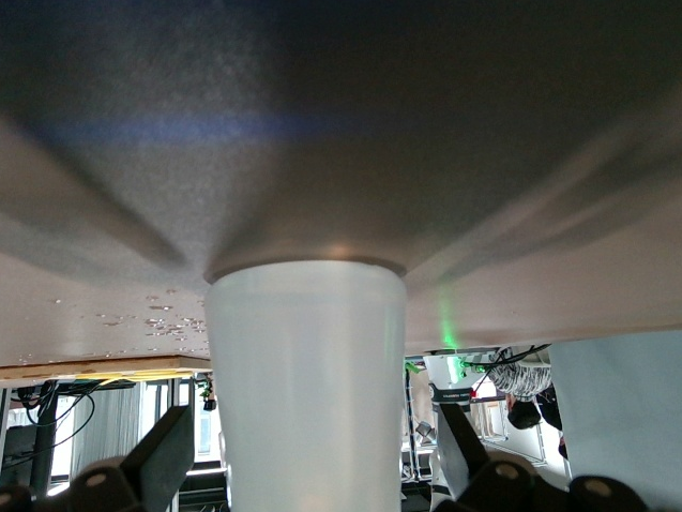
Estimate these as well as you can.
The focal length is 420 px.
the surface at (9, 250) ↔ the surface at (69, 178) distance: 47 millimetres
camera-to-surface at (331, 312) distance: 120 millimetres
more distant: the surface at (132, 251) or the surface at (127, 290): the surface at (127, 290)
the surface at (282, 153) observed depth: 65 millimetres
